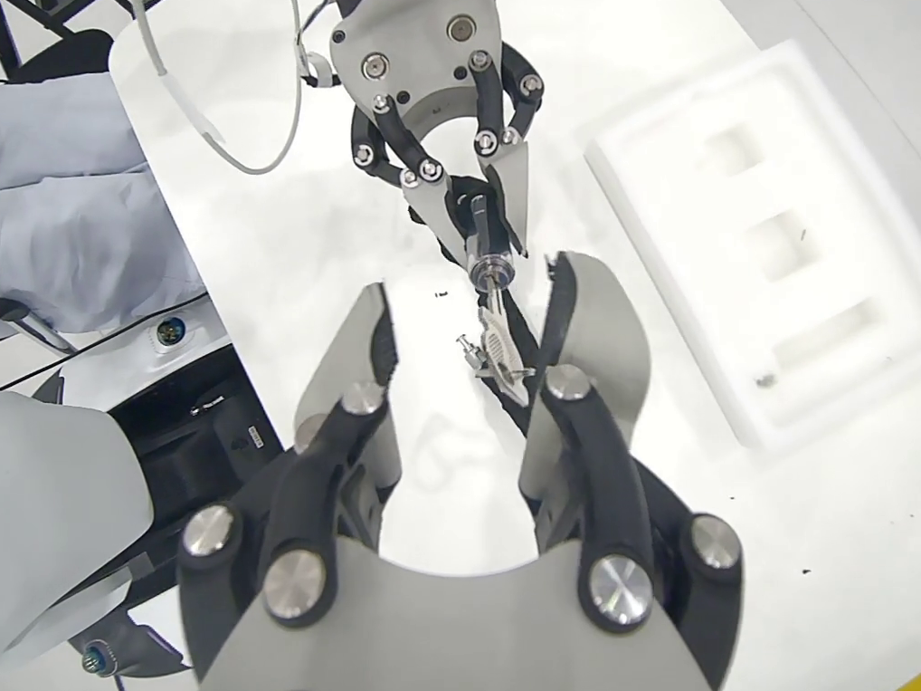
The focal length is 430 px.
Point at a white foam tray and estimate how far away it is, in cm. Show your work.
Pixel: (807, 296)
Opposite edges: (691, 84), (867, 407)
Span in pixels = sqrt((867 - 691)^2 + (407 - 84)^2) = 368 px
Physical span ≈ 31.3 cm
Distance from the camera = focal length * physical span / span in pixels = 430 * 31.3 / 368 = 36.6 cm
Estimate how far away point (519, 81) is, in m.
0.18
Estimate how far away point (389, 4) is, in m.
0.18
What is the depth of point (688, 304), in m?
0.36
